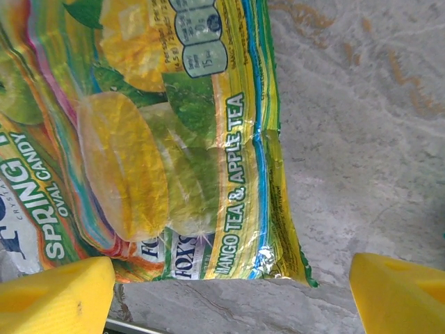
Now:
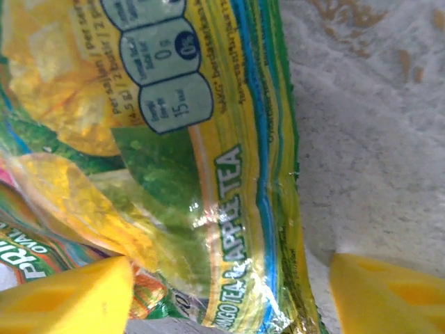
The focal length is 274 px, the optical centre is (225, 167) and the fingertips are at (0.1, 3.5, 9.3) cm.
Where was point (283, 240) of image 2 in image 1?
[270, 179]
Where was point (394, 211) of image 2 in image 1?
[349, 160]
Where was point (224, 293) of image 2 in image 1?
[228, 217]
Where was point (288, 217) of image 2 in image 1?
[274, 161]
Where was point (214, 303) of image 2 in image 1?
[219, 235]
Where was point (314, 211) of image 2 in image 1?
[293, 165]
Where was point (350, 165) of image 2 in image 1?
[317, 127]
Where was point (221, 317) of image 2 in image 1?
[224, 254]
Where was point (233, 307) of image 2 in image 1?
[235, 238]
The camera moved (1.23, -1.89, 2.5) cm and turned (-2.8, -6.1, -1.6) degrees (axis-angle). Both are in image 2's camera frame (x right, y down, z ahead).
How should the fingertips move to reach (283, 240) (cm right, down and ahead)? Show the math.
Same point in image 1: (270, 179)
Lens distortion: small
Without the rotation = (270, 179) rotated by (2.8, 6.1, 1.6) degrees = (300, 167)
Parallax in y = 167 - 240 = -73 px
Pixels from centre = 167 - 167 = 0 px
Depth = (focal length * move down - pixels from centre * move ahead) / parallax = (274 * (-1.89) - 0 * 2.5) / (-73) = (-517.86 - 0) / (-73) = -517.86 / (-73) = 7.1 cm
Right of the camera = (x - centre x) * depth / focal length = (283 - 225) * 7.1 / 274 = 1.5 cm
Down from the camera = (y - centre y) * depth / focal length = (240 - 167) * 7.1 / 274 = 1.9 cm
Offset = (right, down, depth) - fingertips = (1.5, 1.9, 7.1) - (0.1, 3.5, 9.3) = (1.4, -1.6, -2.2) cm
Would the fingertips close on that exact spot? no
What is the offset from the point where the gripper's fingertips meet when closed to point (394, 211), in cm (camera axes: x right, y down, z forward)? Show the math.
Same point in image 1: (349, 160)
Lens distortion: small
Without the rotation = (349, 160) rotated by (2.8, 6.1, 1.6) degrees = (387, 150)
Parallax in y = 150 - 211 = -61 px
Pixels from centre = 150 - 167 = -17 px
Depth = (focal length * move down - pixels from centre * move ahead) / parallax = (274 * (-1.89) - (-17) * 2.5) / (-61) = (-517.86 - (-42.5)) / (-61) = -475.36 / (-61) = 7.8 cm
Right of the camera = (x - centre x) * depth / focal length = (394 - 225) * 7.8 / 274 = 4.8 cm
Down from the camera = (y - centre y) * depth / focal length = (211 - 167) * 7.8 / 274 = 1.3 cm
Offset = (right, down, depth) - fingertips = (4.8, 1.3, 7.8) - (0.1, 3.5, 9.3) = (4.7, -2.2, -1.5) cm
Would the fingertips close on that exact spot? no
